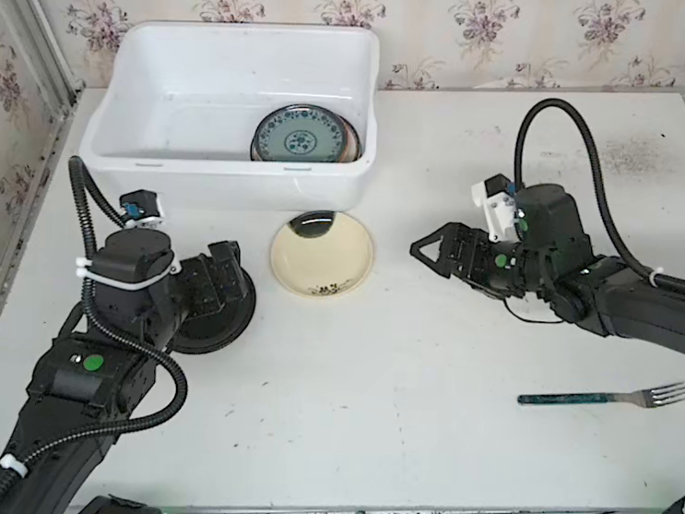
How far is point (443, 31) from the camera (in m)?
1.203
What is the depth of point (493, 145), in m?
1.180
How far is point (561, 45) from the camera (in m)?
1.235
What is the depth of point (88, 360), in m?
0.549
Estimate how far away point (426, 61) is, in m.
1.252
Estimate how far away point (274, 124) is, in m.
1.122
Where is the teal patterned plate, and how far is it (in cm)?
(294, 132), 111.6 cm
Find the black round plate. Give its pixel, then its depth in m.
(227, 318), 0.934 m
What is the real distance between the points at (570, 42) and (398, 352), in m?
0.656
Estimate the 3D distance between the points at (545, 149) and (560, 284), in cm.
48.8
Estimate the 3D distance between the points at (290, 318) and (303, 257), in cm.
9.1
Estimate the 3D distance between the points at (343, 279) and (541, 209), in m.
0.361
